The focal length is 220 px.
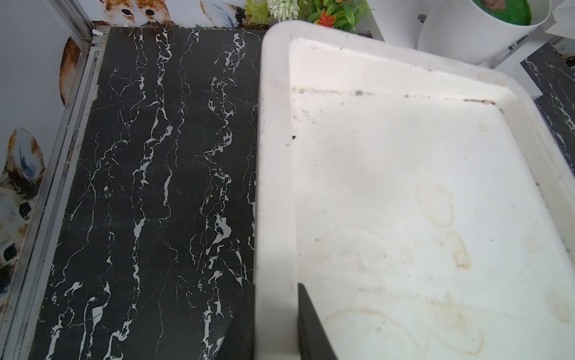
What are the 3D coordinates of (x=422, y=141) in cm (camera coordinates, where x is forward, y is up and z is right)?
(14.1, 2.3, 8.3)

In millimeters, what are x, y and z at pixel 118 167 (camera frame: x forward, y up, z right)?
(350, 20, -278)

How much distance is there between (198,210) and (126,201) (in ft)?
0.366

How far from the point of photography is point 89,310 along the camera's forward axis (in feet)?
0.945

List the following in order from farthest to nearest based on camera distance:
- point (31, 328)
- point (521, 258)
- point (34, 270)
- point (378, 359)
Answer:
point (34, 270) → point (31, 328) → point (521, 258) → point (378, 359)

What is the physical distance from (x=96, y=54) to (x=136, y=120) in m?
0.187

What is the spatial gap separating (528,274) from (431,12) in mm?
278

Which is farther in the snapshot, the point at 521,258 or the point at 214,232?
the point at 214,232

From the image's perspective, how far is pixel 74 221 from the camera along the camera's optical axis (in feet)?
1.041

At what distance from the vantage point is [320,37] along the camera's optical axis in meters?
0.117

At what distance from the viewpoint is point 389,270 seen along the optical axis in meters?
0.114

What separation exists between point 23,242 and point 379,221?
521 millimetres

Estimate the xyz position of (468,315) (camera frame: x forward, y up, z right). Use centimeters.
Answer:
(11.6, -6.1, 8.8)

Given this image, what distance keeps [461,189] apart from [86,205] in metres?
0.452

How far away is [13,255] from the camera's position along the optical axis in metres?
0.322

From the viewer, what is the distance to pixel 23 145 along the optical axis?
0.336 m

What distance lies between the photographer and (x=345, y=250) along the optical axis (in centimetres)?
11.2

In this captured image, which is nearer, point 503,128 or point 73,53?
point 503,128

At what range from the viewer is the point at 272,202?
8.3 cm

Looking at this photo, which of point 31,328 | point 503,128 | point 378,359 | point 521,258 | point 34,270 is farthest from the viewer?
point 34,270

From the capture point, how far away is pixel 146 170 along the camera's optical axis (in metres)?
0.354

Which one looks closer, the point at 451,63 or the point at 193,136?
the point at 451,63

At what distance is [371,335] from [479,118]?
146mm
